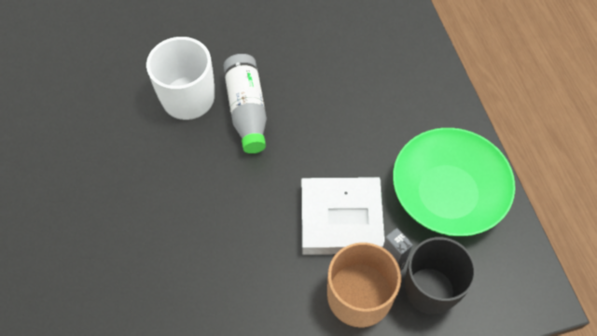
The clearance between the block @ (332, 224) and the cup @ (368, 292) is 13 mm.
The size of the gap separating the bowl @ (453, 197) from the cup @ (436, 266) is 27 mm.
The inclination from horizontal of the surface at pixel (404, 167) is 45 deg.
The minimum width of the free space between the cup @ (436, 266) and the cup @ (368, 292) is 9 mm.
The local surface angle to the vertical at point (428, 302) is 2 deg.
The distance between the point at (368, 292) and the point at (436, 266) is 91 mm.
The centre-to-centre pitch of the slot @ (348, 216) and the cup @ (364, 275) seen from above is 96 mm.
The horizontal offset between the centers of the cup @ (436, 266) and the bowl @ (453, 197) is 139 mm.
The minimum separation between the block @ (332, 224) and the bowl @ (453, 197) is 20 mm.
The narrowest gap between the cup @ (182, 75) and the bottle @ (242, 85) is 17 mm.
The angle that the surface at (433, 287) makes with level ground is 0 deg.
